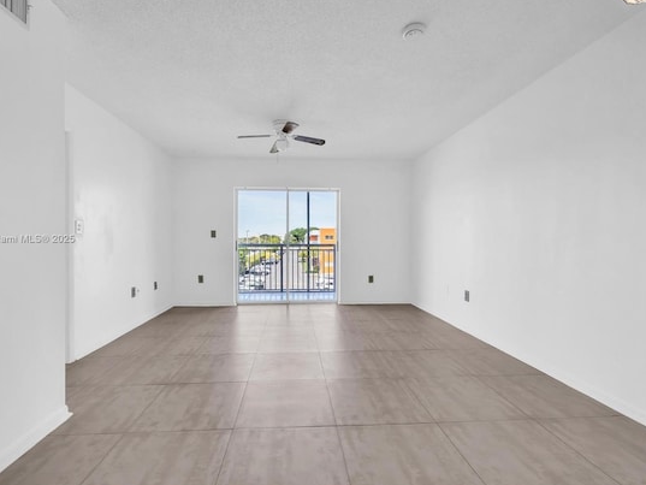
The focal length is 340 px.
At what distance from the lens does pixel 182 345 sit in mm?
3322

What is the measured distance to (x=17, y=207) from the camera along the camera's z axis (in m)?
1.57

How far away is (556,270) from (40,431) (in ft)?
11.5

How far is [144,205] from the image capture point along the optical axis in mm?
4236

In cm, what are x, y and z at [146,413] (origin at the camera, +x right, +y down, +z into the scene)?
(-109, 104, 202)

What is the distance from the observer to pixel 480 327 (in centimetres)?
369

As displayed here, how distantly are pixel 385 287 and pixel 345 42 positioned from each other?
4.07 metres

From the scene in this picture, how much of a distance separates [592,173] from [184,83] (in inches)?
123

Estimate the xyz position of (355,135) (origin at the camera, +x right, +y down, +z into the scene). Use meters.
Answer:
(0.39, -1.34, 4.24)

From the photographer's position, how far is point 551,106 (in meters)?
2.71

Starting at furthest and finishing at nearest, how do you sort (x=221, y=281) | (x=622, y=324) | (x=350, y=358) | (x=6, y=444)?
(x=221, y=281)
(x=350, y=358)
(x=622, y=324)
(x=6, y=444)

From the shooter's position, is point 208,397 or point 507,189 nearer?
point 208,397

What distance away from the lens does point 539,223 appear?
285 cm

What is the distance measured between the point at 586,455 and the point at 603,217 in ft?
4.73

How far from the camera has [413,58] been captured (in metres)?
2.45

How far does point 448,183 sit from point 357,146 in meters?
1.30

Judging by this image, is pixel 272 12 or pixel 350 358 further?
pixel 350 358

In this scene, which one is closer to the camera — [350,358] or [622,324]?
[622,324]

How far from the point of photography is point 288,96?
3.03 meters

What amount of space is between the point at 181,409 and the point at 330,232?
4.63 m

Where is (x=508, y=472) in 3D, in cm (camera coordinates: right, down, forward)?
(84, 105, 160)

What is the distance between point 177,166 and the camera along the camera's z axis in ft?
17.1

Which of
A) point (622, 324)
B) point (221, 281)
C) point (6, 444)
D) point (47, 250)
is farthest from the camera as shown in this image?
point (221, 281)
